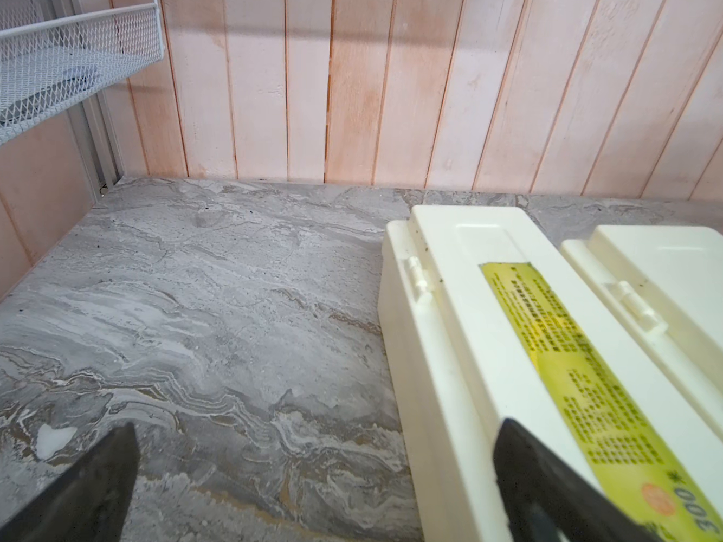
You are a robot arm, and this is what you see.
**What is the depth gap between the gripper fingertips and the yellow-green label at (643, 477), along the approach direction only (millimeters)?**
Roughly 7 mm.

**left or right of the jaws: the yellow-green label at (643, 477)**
Right.

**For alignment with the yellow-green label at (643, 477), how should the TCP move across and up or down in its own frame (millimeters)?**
Right by 103 mm, down by 27 mm.

